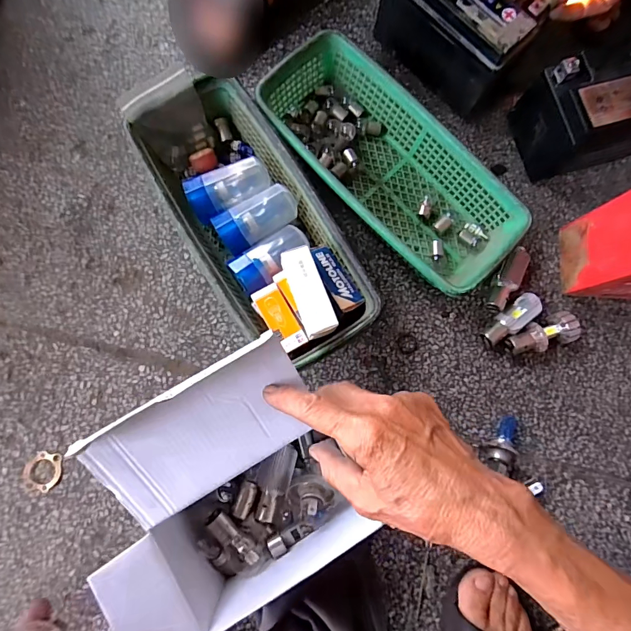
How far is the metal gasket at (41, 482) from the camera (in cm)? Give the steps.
Edges: (42, 450), (42, 494)
Actual size ~ 4.2 cm
Size in the image = 494 - 450 = 44 px
Focal length ~ 400 px
Distance = focal length * actual size / size in the image = 400 * 4.2 / 44 = 38.2 cm
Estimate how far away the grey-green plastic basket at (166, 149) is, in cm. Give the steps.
Edges: (158, 75), (336, 349)
Actual size ~ 32.5 cm
Size in the image = sqrt((336 - 158)**2 + (349 - 75)**2) = 327 px
Distance = focal length * actual size / size in the image = 400 * 32.5 / 327 = 39.8 cm
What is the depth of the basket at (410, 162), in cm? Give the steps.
Edges: (286, 57), (499, 264)
Actual size ~ 31.3 cm
Size in the image = sqrt((499 - 286)**2 + (264 - 57)**2) = 297 px
Distance = focal length * actual size / size in the image = 400 * 31.3 / 297 = 42.2 cm
